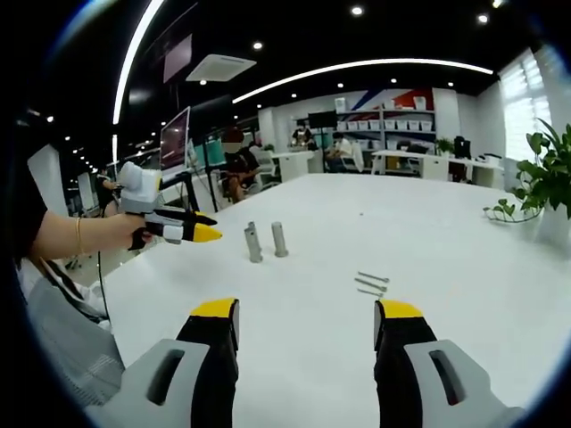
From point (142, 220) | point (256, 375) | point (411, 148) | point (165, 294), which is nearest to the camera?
point (256, 375)

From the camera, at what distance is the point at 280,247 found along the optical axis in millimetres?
345

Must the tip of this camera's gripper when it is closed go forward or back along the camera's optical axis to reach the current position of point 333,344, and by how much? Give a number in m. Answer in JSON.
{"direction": "forward", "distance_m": 0.044}

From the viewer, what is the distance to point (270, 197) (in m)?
0.751

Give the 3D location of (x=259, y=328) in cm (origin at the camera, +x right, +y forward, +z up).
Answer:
(-4.7, 20.0, -13.6)

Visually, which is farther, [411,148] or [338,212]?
[411,148]

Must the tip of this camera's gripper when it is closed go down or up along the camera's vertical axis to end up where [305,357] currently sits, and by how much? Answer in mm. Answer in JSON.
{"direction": "down", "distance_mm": 84}

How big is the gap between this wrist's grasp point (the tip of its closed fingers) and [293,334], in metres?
0.098

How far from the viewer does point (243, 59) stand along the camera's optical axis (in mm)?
2189

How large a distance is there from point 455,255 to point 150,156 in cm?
620.9

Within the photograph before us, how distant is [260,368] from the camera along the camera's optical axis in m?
0.147

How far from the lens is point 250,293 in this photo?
26.1 cm

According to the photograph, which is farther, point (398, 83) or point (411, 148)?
point (398, 83)

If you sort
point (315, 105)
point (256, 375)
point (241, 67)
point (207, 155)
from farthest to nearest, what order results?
1. point (315, 105)
2. point (241, 67)
3. point (207, 155)
4. point (256, 375)

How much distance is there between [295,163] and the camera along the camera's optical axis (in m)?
3.503

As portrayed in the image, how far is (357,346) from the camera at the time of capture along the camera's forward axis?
0.162 m

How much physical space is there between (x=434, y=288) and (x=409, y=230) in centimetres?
19.1

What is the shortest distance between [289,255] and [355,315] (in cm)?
17.8

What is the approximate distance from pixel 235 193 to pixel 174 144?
1652 millimetres

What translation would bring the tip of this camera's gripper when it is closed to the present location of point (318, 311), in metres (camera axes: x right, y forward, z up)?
(0.023, 0.094, -0.058)

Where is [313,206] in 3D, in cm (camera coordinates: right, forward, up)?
(5.2, 59.8, 3.6)

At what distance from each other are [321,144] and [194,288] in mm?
3945

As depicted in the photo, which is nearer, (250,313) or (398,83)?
(250,313)

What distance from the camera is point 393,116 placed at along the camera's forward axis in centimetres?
416.5

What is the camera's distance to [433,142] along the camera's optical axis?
3769 mm

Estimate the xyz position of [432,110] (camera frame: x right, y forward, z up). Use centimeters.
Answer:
(366.8, 351.3, 292.7)

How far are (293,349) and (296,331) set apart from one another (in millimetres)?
26
